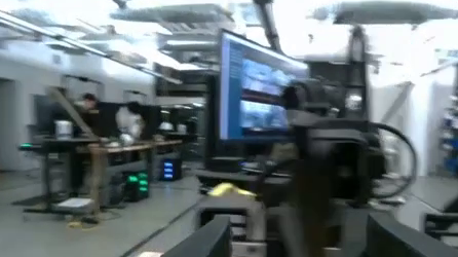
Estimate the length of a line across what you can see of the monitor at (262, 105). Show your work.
True span: about 39.5 cm
Edges: (262, 140), (264, 46)
Span in the image = sqrt((264 - 262)^2 + (140 - 46)^2) = 94 px
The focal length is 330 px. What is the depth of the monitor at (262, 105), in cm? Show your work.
Depth = focal length * true span / span in the image = 330 * 39.5 / 94 = 138.7 cm
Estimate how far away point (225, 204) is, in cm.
23.6
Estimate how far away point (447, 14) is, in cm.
435.5
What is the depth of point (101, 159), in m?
4.153
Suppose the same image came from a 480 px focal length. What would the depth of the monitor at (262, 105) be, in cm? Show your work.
Depth = focal length * true span / span in the image = 480 * 39.5 / 94 = 201.7 cm
